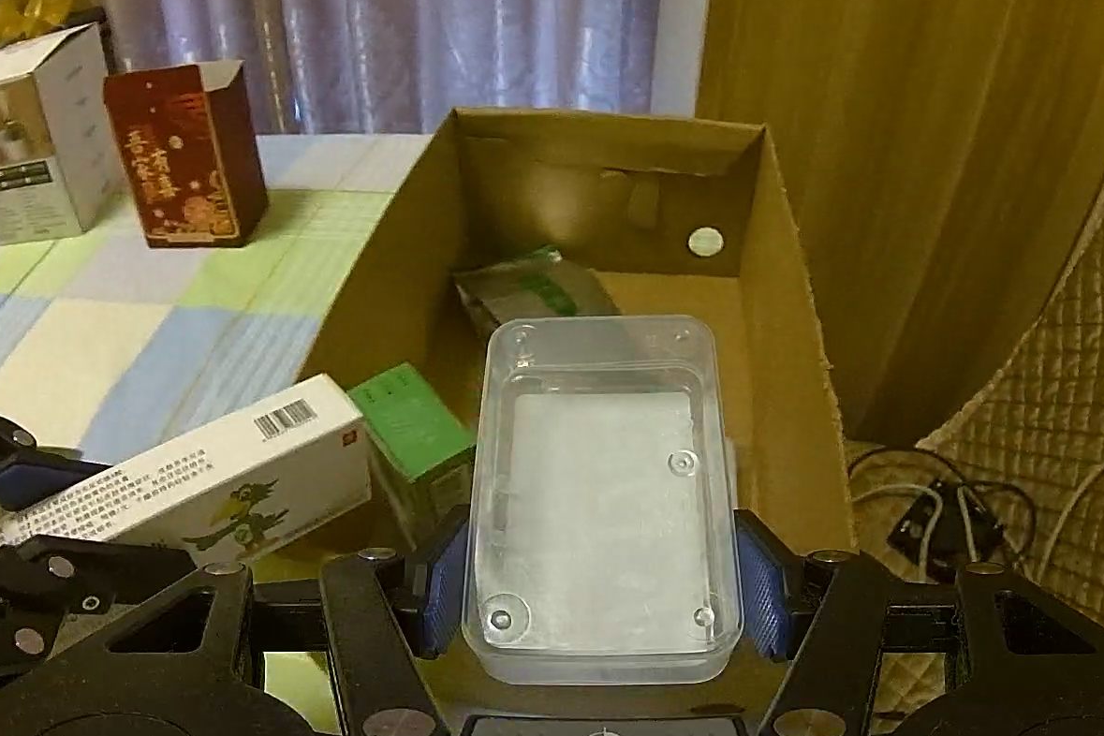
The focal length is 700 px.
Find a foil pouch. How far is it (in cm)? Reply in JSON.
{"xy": [536, 290], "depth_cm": 44.0}
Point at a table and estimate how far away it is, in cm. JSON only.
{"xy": [138, 346], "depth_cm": 43.5}
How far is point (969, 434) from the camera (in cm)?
77.9
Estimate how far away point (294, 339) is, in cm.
45.0
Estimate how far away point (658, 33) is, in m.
1.264
